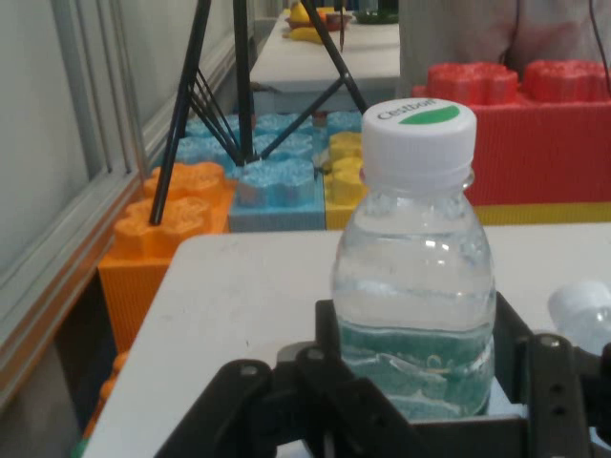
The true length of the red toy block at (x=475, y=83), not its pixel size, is 12 cm.
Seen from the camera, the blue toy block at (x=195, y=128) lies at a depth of 115 cm.
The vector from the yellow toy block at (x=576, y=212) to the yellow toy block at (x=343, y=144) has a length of 39 cm.
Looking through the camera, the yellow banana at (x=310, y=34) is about 176 cm away.
